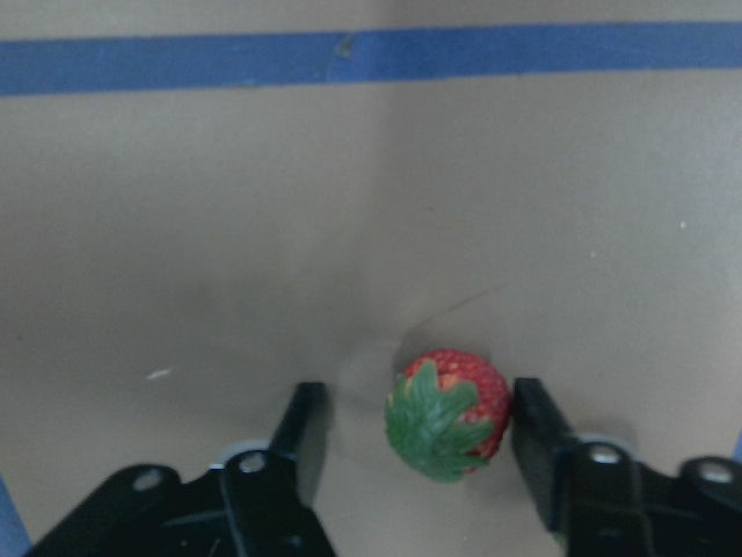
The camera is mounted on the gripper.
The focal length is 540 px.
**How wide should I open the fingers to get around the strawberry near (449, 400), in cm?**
about 2.8 cm

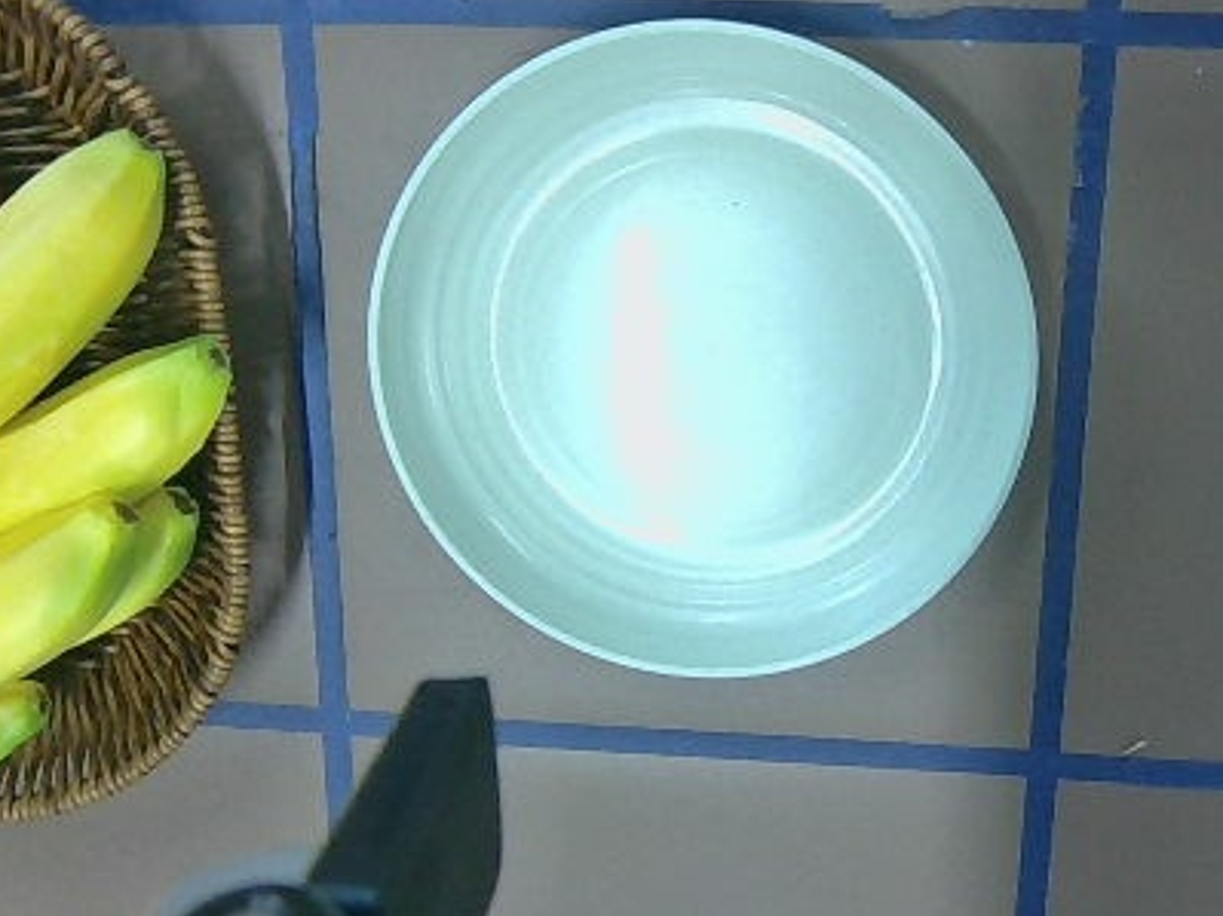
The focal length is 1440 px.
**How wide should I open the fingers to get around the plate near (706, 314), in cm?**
about 19.6 cm

